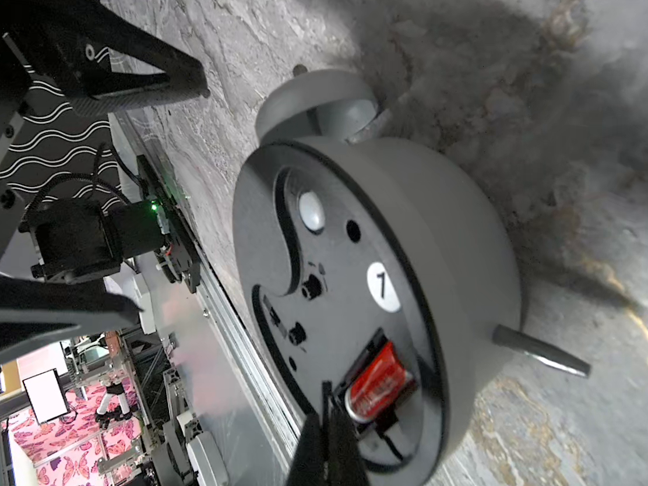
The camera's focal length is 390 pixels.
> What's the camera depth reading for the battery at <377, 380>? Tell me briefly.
12.2 centimeters from the camera.
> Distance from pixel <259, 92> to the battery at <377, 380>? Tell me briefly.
Estimated: 17.4 centimeters.
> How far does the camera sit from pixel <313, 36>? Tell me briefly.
17.5 centimeters.
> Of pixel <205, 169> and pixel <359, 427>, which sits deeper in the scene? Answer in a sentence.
Pixel <205, 169> is further away.
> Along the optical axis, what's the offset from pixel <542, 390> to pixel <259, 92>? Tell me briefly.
Just about 9.5 centimeters.
